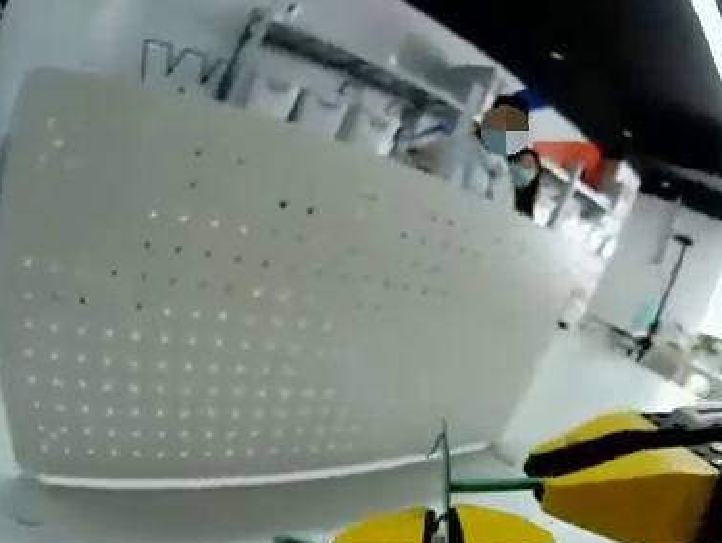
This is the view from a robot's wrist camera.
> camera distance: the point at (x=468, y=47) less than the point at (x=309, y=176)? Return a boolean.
false
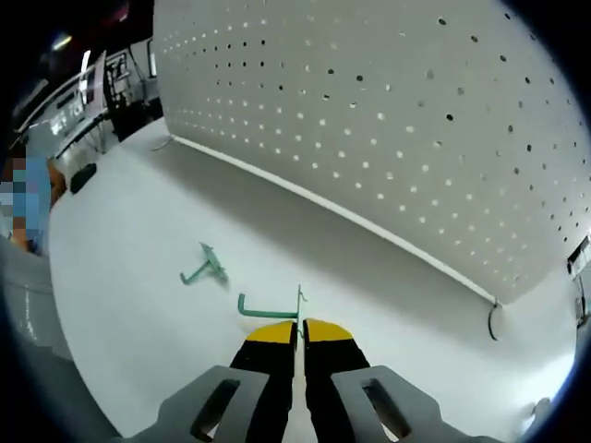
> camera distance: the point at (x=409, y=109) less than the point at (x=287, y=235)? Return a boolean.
true
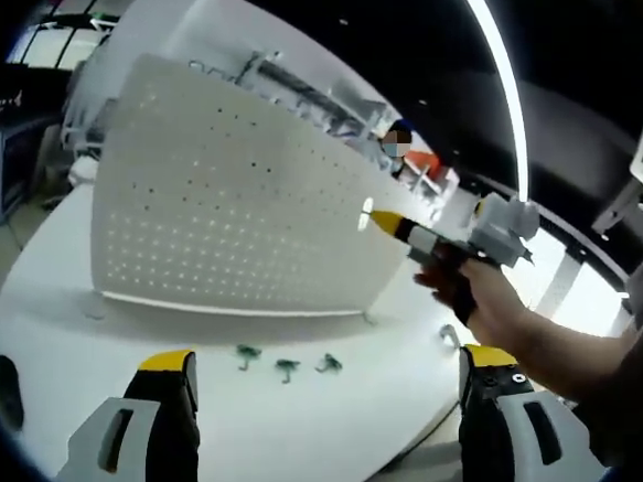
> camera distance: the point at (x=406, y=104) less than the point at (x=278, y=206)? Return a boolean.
false
